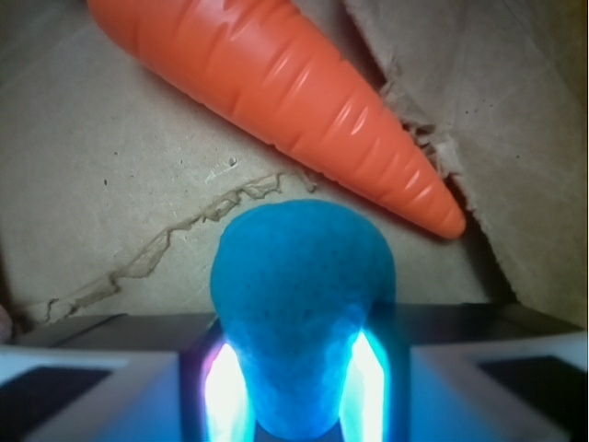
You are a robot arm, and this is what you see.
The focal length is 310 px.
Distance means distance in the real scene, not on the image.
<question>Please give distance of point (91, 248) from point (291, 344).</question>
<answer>5.2 cm</answer>
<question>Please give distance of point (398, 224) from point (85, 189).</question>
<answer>7.7 cm</answer>
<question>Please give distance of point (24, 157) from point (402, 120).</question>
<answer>9.3 cm</answer>
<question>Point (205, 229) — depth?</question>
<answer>7.2 cm</answer>
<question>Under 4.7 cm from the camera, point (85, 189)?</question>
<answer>nope</answer>
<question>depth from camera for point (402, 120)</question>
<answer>6.6 cm</answer>
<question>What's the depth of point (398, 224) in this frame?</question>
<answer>7.4 cm</answer>
